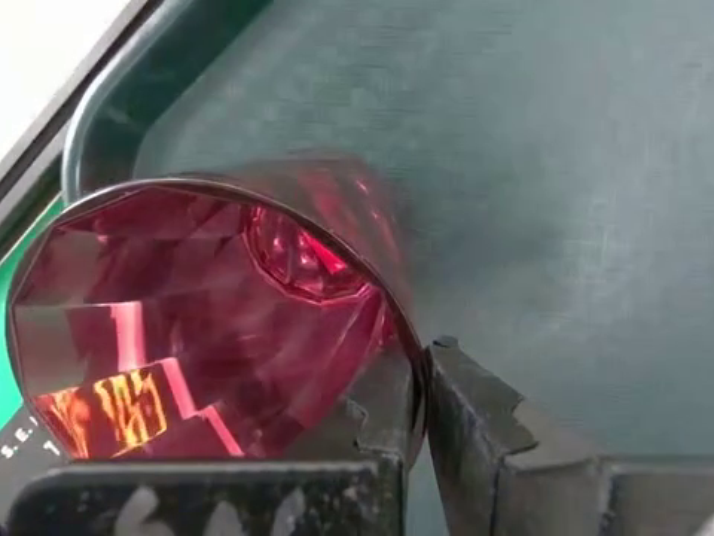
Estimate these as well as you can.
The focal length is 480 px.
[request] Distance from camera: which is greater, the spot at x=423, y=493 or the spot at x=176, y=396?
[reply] spot at x=423, y=493
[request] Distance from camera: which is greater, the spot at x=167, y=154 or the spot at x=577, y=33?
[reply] spot at x=167, y=154
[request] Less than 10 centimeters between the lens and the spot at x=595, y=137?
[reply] No
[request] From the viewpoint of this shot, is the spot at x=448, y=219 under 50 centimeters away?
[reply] Yes
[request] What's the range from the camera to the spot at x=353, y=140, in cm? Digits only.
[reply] 21.3
